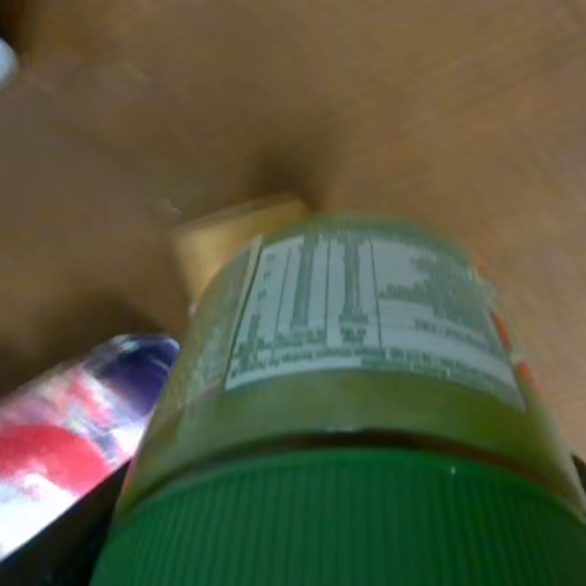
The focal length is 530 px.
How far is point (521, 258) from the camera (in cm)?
18.7
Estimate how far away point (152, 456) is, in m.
0.07
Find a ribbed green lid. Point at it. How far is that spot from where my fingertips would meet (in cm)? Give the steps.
Where the fingertips would meet: pixel (345, 485), depth ≈ 9.5 cm
Ribbed green lid: pixel (342, 515), depth ≈ 5.3 cm
Ahead = object depth - fingertip depth = 5.3 - 9.5 = -4.2 cm
Right of the fingertips ≈ 0.0 cm
Down from the fingertips ≈ -1.2 cm
Total distance = sqrt(ahead^2 + right^2 + down^2) = sqrt((-4.2)^2 + 0.0^2 + (-1.2)^2) = 4.4 cm
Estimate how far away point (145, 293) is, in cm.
23.4
